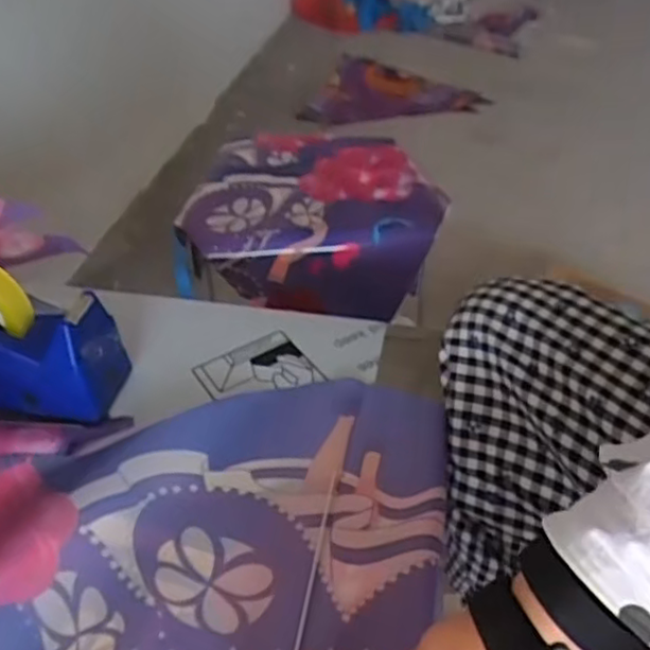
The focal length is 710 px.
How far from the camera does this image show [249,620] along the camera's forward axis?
446mm

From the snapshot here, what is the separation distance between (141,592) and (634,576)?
0.993 ft

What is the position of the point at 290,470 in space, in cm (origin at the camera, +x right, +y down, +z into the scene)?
(-2.6, 11.0, 53.7)

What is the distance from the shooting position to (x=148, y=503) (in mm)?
511

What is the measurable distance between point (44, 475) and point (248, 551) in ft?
0.56

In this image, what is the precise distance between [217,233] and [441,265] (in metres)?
0.79

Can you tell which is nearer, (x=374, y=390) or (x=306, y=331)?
(x=374, y=390)

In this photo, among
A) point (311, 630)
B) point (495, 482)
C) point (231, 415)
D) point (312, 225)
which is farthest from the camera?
point (312, 225)

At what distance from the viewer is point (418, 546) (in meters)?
0.48

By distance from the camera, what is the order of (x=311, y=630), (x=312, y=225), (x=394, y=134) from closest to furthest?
(x=311, y=630), (x=312, y=225), (x=394, y=134)

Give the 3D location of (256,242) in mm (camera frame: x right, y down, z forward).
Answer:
(-85, -102, 871)

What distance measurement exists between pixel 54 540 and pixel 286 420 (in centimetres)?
19.9

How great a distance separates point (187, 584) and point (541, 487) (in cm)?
25.3

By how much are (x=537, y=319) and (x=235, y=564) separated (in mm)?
277

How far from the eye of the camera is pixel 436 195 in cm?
98.2

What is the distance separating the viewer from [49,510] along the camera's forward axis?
0.49m

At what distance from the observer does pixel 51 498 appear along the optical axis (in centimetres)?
50.2

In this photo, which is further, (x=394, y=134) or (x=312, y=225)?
(x=394, y=134)

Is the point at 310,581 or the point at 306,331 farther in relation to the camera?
the point at 306,331

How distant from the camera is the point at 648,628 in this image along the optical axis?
0.32 meters

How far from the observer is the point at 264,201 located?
0.95 metres

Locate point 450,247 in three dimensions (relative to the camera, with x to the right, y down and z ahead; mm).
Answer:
(274, -169, 1552)

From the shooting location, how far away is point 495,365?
1.746 feet
